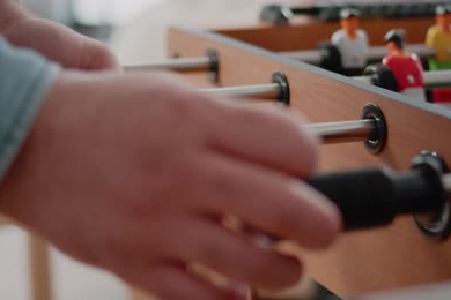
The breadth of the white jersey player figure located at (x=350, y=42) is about 0.033 m.
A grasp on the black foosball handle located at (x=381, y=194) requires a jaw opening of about 0.032 m.
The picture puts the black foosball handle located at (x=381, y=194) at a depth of 0.701 m.
